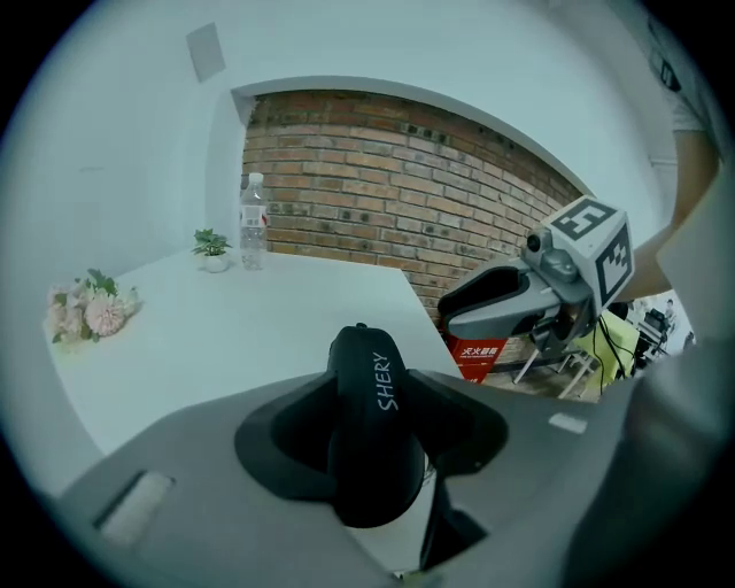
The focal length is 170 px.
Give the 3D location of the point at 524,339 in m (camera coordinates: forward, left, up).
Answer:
(1.024, -1.162, -0.364)

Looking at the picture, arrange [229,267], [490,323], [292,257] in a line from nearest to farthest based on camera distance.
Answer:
[490,323] < [229,267] < [292,257]

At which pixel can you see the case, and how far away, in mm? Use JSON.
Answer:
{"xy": [371, 425], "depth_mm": 83}

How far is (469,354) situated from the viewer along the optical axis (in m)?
0.748

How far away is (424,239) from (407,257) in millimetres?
112

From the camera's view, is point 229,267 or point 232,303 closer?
point 232,303

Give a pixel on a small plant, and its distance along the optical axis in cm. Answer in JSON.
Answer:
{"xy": [211, 248], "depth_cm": 31.1}

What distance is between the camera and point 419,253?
2.481ft

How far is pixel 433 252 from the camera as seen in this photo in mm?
756

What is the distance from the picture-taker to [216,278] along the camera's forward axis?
12.12 inches

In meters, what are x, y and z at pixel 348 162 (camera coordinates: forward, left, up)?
(0.595, 0.084, 0.512)

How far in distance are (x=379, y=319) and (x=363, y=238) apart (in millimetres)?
521

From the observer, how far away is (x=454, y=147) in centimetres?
57.1

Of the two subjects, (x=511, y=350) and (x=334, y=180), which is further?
(x=511, y=350)

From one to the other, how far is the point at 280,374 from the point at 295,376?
0.050ft

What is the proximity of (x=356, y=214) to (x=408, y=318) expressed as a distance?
1.784 ft

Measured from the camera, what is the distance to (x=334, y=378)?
0.093m

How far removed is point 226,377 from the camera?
0.433 feet

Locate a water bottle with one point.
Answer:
(253, 224)

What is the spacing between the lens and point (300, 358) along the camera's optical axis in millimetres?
179
